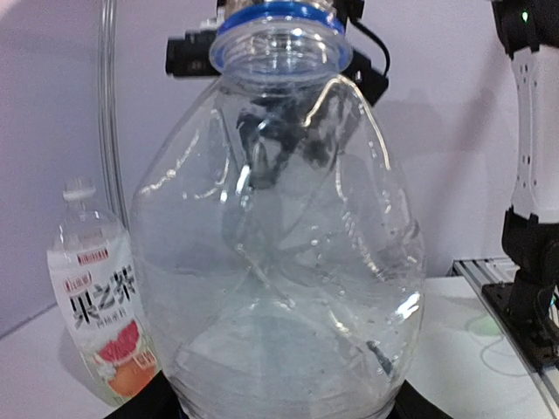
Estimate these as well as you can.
[request] the camera and the point at <45, 85> less than 67 cm apart?
[reply] Yes
[request] Let me know the depth of the point at <504, 96>. (in centimetres) No need to be exact.
[reply] 42 cm
[request] Depth of the point at <49, 306> from the viewer (centimetres)? No need to be exact.
[reply] 42 cm
[request] Which of the point at <91, 303> and the point at <28, 213> is at the greater distance from the camera?
[reply] The point at <28, 213>
[request] The point at <112, 374> is how far from the camera (centimetres)? No need to be exact.
[reply] 21 cm
[request] Next, the distance between the point at <91, 303> and the point at <45, 85>. (in centimetres) No need to be exact.
[reply] 50 cm
[request] Checking: how far is the point at <83, 346> from my camera right now (centimetres)? No need to be exact.
[reply] 20 cm
